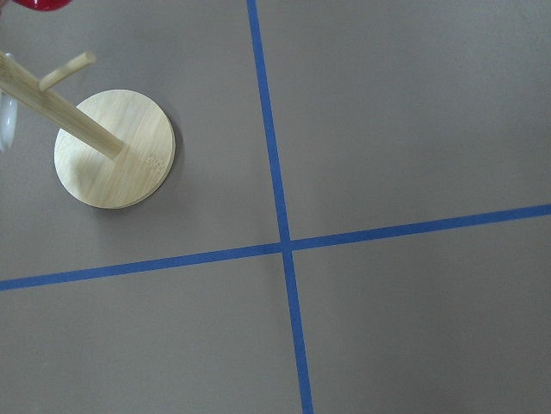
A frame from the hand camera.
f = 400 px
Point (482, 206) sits 39 centimeters from the camera.
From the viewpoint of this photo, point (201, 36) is 44 centimeters away.
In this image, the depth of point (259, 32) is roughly 44 centimeters.
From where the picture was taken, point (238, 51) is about 43 centimeters away.
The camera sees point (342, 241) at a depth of 39 centimeters.
